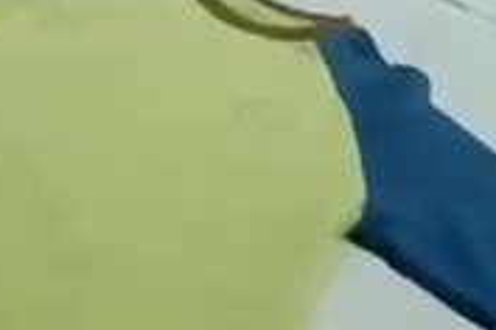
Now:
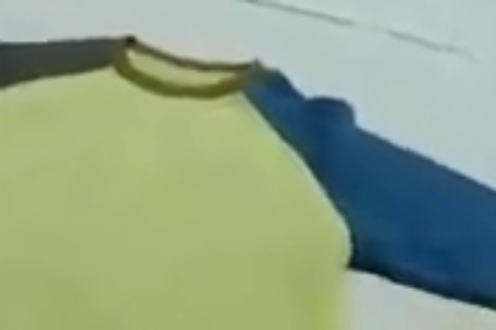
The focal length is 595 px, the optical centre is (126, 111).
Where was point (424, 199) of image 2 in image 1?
[475, 197]
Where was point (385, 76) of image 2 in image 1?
[490, 70]
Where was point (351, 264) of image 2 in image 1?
[355, 235]
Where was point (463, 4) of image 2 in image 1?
out of view
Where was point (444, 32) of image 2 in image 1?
out of view
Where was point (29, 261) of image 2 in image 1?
[17, 138]
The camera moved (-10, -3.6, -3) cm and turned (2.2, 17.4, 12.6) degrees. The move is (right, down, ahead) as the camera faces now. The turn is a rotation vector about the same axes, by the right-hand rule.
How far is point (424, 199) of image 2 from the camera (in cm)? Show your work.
In image 1: (475, 197)
Lens distortion: too large to triangulate
Estimated depth ≈ 39.1 cm
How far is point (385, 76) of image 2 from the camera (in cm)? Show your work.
In image 1: (490, 70)
Lens distortion: too large to triangulate
Estimated depth ≈ 53.0 cm
